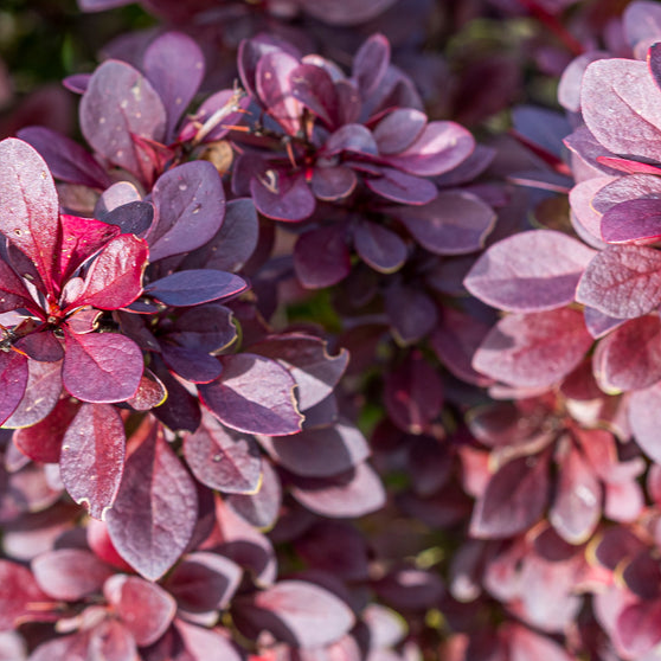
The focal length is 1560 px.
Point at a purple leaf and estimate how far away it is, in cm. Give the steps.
Position in the image: (152, 506)
Endpoints: (149, 577), (155, 422)
Size in pixels = √((155 − 149)² + (577 − 422)²) = 155 px
True size ≈ 2.3 cm
Distance = focal length × true size ÷ size in pixels = 1560 × 2.3 ÷ 155 = 23.1 cm
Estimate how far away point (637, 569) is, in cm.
27.4
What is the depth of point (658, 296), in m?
0.225
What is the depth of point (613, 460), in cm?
27.2
